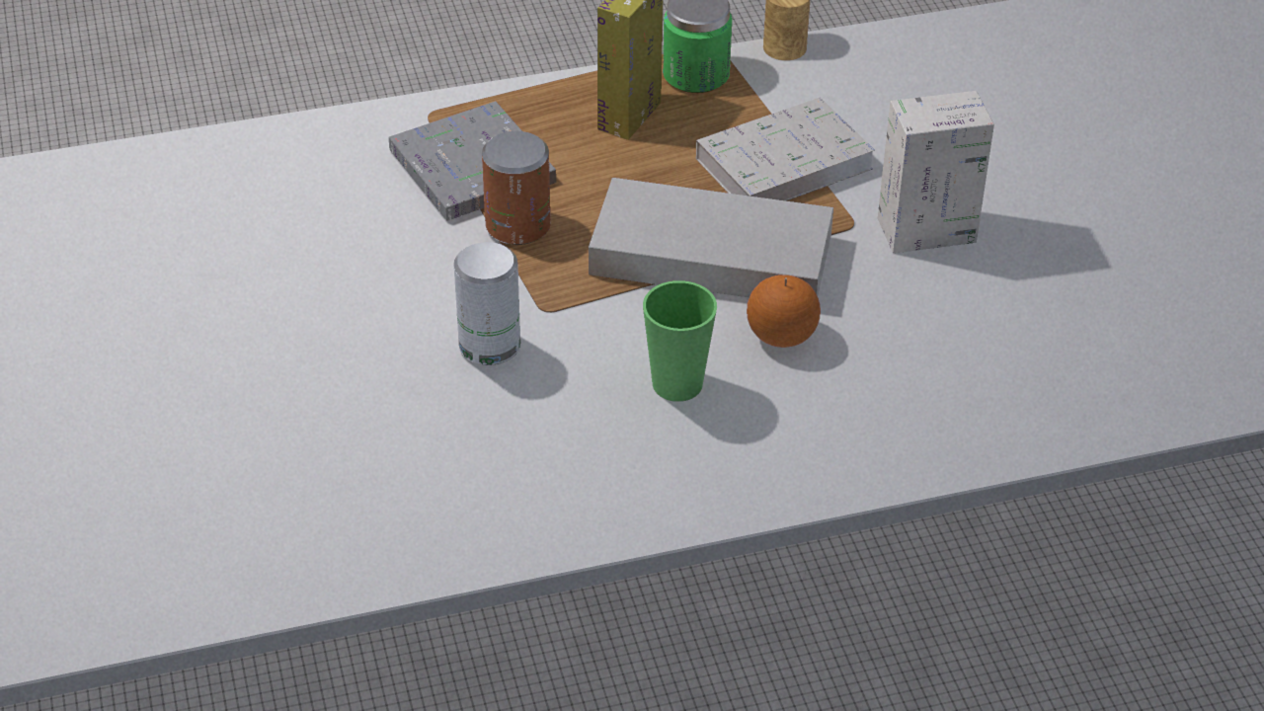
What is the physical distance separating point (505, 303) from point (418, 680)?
0.720m

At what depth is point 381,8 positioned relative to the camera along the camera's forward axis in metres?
3.894

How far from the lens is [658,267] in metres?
2.408

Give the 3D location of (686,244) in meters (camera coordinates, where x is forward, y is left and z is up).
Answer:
(2.413, -0.060, 0.122)

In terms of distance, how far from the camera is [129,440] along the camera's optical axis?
224.9 centimetres

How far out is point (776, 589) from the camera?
2.923m

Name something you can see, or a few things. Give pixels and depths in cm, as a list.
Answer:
- book (785, 153): 255.2 cm

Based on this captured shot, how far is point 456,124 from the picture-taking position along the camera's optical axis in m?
2.600

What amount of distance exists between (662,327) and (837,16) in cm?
179.7

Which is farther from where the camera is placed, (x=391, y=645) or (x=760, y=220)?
(x=391, y=645)

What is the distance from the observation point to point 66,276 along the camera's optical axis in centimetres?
243.2

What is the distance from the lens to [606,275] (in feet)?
7.977

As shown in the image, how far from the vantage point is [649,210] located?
245.5 centimetres

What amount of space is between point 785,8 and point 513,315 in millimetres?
623

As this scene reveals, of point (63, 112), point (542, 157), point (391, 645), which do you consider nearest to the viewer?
point (542, 157)

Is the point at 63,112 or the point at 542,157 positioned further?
the point at 63,112

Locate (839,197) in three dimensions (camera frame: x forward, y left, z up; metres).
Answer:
(2.542, -0.240, 0.182)

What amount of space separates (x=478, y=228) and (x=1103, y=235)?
27.91 inches
